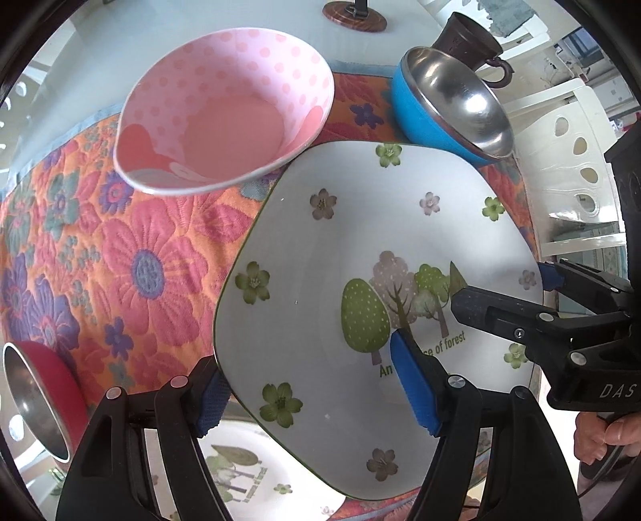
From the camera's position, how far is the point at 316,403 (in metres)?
0.102

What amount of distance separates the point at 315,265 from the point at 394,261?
0.050 metres

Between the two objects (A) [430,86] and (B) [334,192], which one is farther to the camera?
(A) [430,86]

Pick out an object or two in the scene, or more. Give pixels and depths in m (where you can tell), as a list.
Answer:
- floral mat (132, 256): 0.142 m
- pink polka-dot bowl (224, 116): 0.155 m
- red steel-lined bowl (40, 400)
- white forest plate (360, 256): 0.136 m

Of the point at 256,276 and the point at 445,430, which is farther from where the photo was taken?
the point at 256,276

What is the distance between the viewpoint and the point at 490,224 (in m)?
0.139

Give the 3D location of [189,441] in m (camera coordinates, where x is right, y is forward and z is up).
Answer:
(-0.033, 0.045, -0.044)

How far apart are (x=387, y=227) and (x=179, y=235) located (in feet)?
0.445

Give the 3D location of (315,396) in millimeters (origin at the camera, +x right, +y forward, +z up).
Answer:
(-1, 104, -59)

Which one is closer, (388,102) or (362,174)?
(362,174)

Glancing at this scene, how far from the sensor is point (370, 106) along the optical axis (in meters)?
0.176

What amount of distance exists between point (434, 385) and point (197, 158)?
0.191 meters

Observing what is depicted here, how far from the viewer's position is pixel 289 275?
4.48 inches

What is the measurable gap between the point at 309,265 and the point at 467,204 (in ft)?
0.372

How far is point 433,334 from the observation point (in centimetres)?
13.8

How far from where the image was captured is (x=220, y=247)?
0.504ft

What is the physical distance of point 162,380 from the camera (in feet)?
0.468

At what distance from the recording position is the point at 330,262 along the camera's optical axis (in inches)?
5.05
